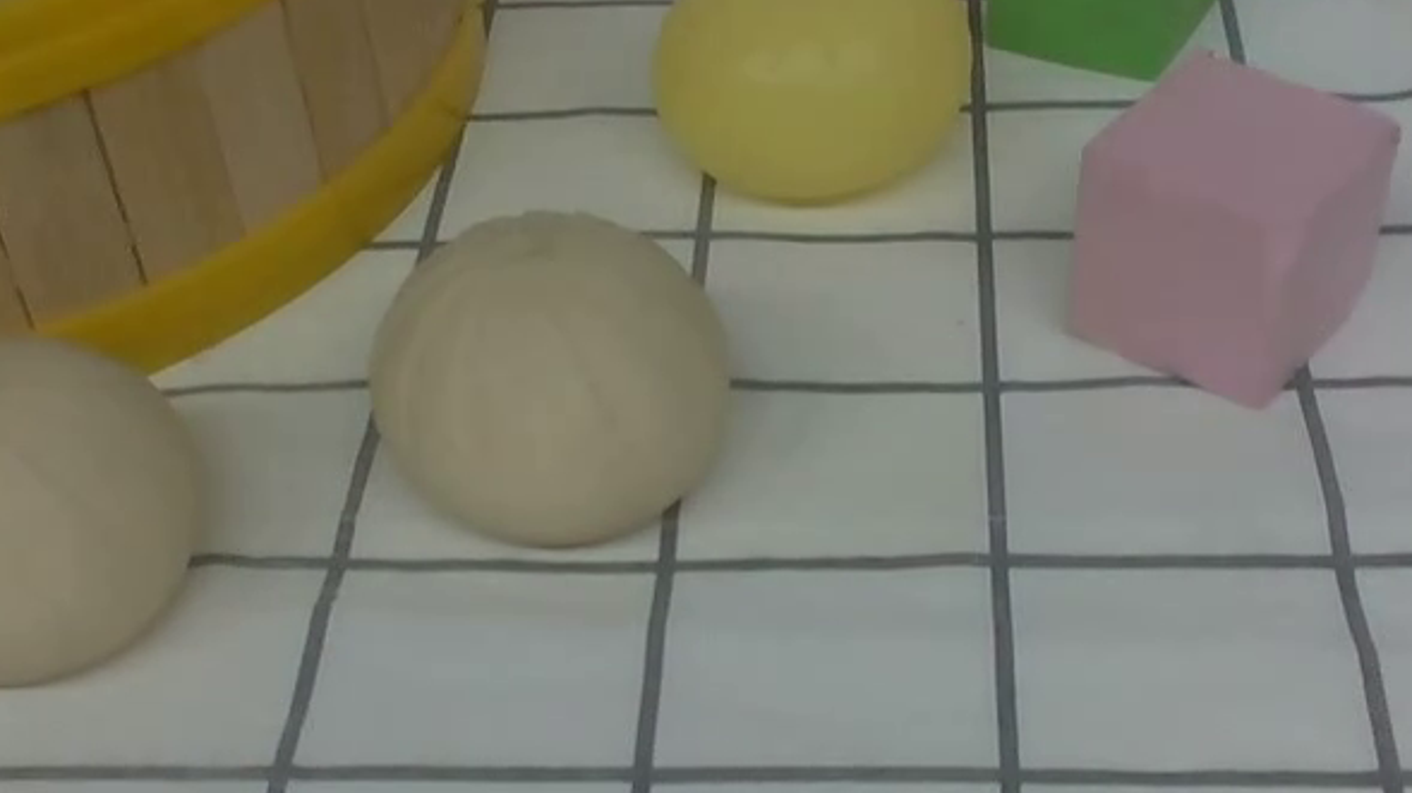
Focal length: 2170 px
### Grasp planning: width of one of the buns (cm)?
5.1

